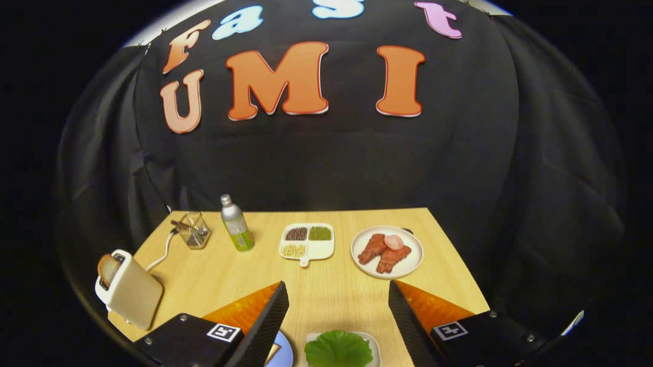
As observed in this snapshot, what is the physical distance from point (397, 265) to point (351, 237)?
18.2 centimetres

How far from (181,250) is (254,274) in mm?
341

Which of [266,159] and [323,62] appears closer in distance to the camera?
[323,62]

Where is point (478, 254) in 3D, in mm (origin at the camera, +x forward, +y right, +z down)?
(753, 796, 407)

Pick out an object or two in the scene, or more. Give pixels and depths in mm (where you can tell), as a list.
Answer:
- wooden table (334, 286): 422 mm
- blue plate (280, 360)
- small white tray (374, 345): 247 mm
- green bottle (236, 223): 507 mm
- browned bread slice (107, 269)
- cream toaster (129, 288)

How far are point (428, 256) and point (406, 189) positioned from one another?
0.307 m

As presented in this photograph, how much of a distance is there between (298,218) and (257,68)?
2.057ft

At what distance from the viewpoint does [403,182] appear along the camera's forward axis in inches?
26.66

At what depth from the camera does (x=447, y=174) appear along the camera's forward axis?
0.626m

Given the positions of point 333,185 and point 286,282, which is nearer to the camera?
point 286,282

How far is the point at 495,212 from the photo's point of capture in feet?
2.171

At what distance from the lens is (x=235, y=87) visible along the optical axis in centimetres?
55.9

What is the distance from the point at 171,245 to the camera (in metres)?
0.564

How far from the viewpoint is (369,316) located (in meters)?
0.327

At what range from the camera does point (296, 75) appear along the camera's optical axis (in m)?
0.519

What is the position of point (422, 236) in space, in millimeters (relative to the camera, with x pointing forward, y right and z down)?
(551, 301, 186)

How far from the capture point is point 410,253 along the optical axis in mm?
488

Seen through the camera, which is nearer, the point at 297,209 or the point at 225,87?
the point at 225,87
